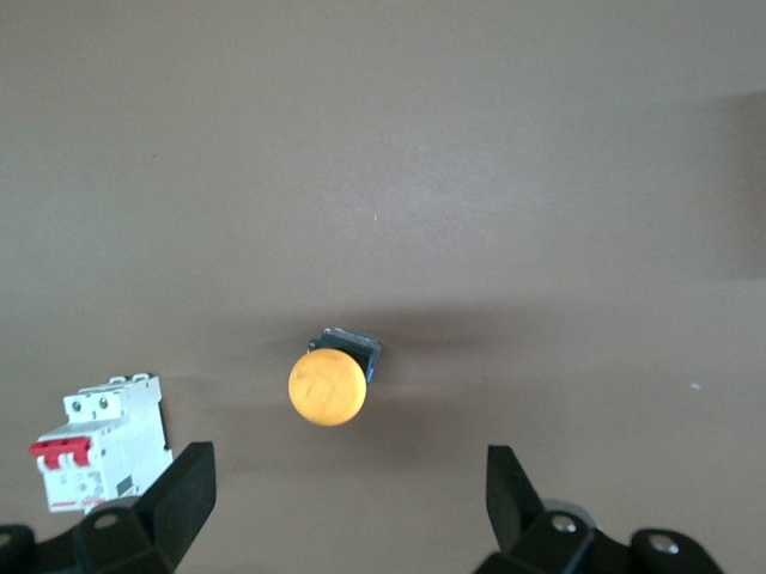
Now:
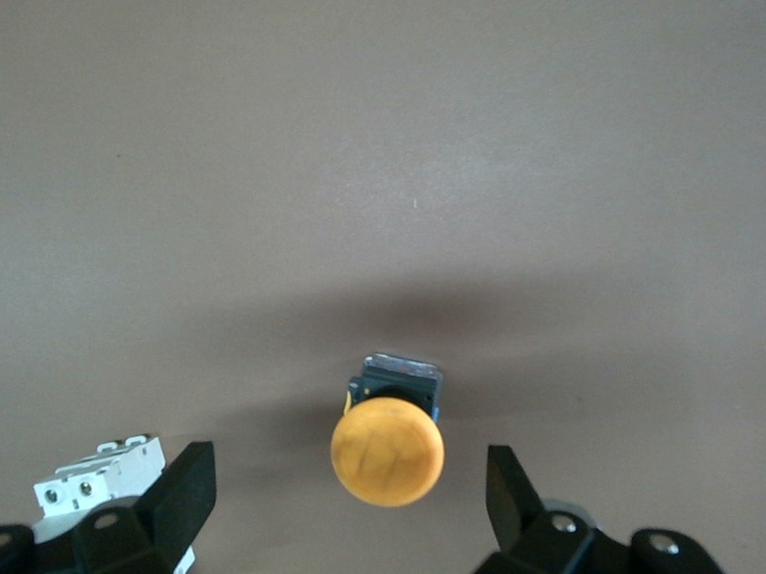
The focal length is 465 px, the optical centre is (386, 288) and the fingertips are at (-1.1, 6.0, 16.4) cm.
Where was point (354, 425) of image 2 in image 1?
[307, 364]
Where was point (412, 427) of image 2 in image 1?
[345, 370]
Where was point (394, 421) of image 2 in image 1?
[333, 364]
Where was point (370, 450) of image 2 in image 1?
[315, 382]
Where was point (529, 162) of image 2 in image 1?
[463, 196]
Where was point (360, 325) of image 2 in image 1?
[324, 305]
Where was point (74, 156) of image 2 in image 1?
[119, 151]
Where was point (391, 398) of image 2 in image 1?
[334, 350]
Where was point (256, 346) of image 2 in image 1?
[243, 312]
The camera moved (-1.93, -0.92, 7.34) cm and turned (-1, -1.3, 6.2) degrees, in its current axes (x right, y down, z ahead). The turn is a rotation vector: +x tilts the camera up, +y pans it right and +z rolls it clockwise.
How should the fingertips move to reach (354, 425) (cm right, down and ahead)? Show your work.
Same point in image 1: (307, 364)
Lens distortion: small
With the camera's turn undone = (307, 364) rotated by (1, 1.3, -6.2) degrees = (326, 363)
Shift in y = 363 − 425 = -62 px
Pixels from centre = 363 − 288 = 75 px
Depth = (focal length × move down − pixels from centre × move ahead) ÷ shift = (465 × (-0.92) − 75 × 7.34) ÷ (-62) = (-427.8 − 550.5) ÷ (-62) = -978.3 ÷ (-62) = 15.8 cm
Right of the camera = (x − centre x) × depth ÷ focal length = (354 − 386) × 15.8 ÷ 465 = -1.1 cm
Down from the camera = (y − centre y) × depth ÷ focal length = (425 − 288) × 15.8 ÷ 465 = 4.7 cm
Offset = (right, down, depth) − fingertips = (-1.1, 4.7, 15.8) − (-1.1, 6.0, 16.4) = (0.0, -1.3, -0.6) cm
Between the fingers? maybe
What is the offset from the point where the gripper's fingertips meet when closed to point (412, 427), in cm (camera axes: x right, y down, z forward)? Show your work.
Same point in image 1: (345, 370)
Lens distortion: small
With the camera's turn undone = (345, 370) rotated by (1, 1.3, -6.2) degrees = (364, 365)
Shift in y = 365 − 427 = -62 px
Pixels from centre = 365 − 288 = 77 px
Depth = (focal length × move down − pixels from centre × move ahead) ÷ shift = (465 × (-0.92) − 77 × 7.34) ÷ (-62) = (-427.8 − 565.18) ÷ (-62) = -992.98 ÷ (-62) = 16.0 cm
Right of the camera = (x − centre x) × depth ÷ focal length = (412 − 386) × 16.0 ÷ 465 = 0.9 cm
Down from the camera = (y − centre y) × depth ÷ focal length = (427 − 288) × 16.0 ÷ 465 = 4.8 cm
Offset = (right, down, depth) − fingertips = (0.9, 4.8, 16.0) − (-1.1, 6.0, 16.4) = (2.0, -1.2, -0.4) cm
Between the fingers? maybe
